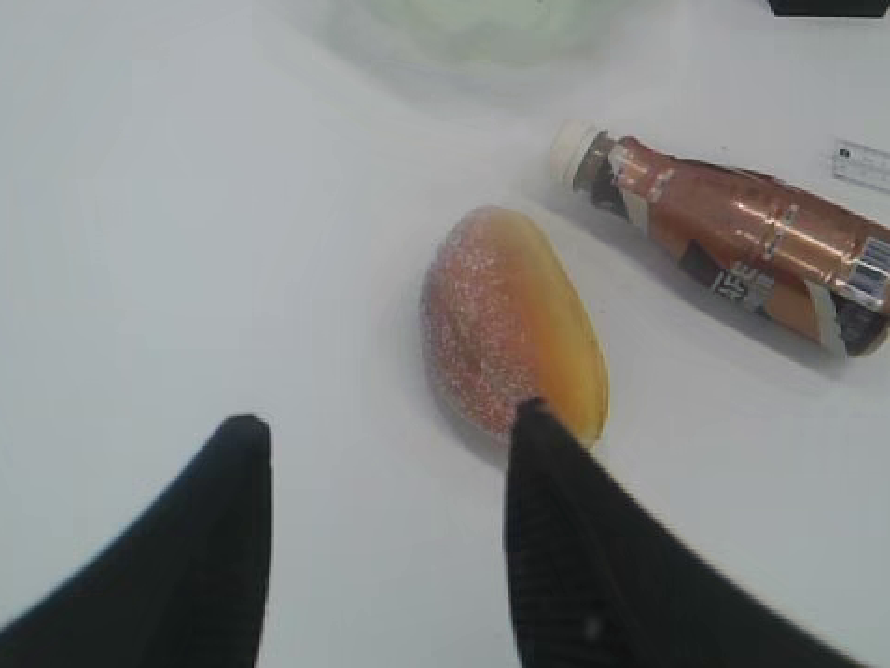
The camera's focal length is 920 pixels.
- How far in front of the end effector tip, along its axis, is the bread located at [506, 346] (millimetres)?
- That'd be 207 mm.
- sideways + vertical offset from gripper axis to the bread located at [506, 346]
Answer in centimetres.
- You'd move 4.7 cm to the right and 8.9 cm down.
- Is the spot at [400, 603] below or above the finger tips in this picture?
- The spot at [400, 603] appears below the finger tips in the picture.
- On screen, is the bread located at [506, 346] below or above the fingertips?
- In the camera image, the bread located at [506, 346] is above the fingertips.
